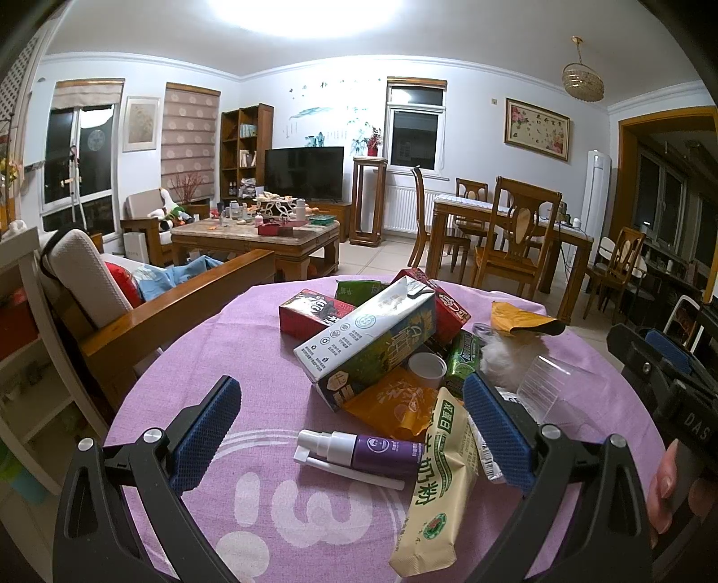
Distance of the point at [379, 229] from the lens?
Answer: About 339 cm.
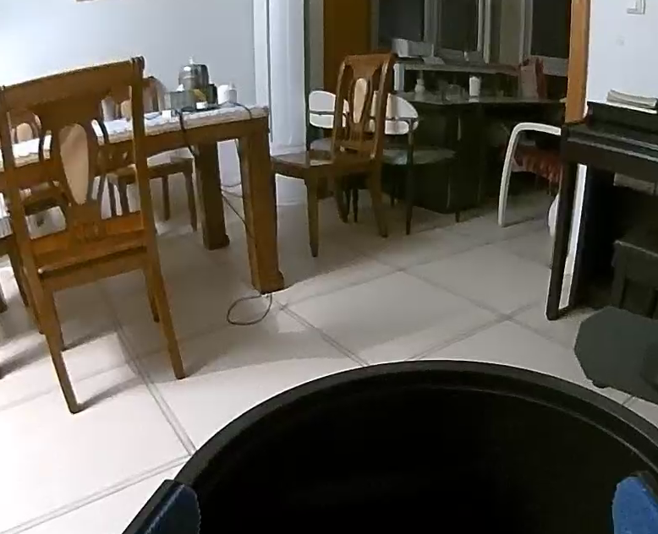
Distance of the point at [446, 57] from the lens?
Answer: About 417 cm.
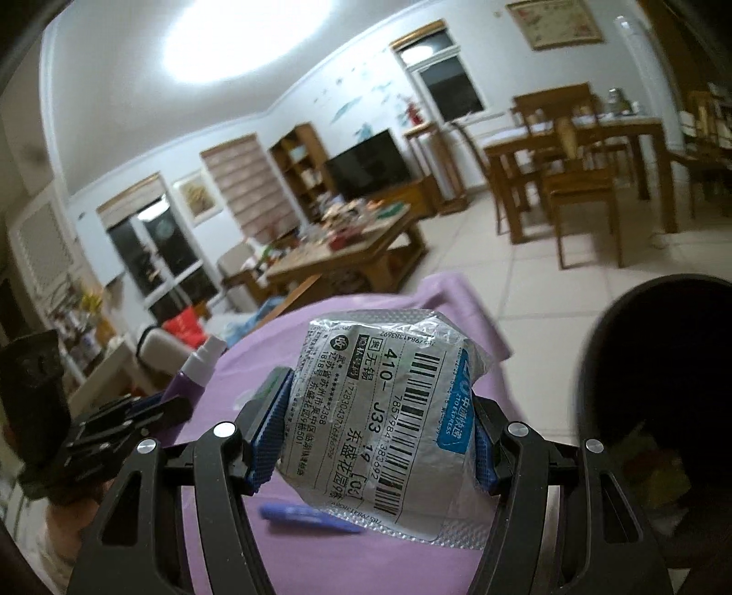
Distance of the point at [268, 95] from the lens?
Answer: About 329 cm.
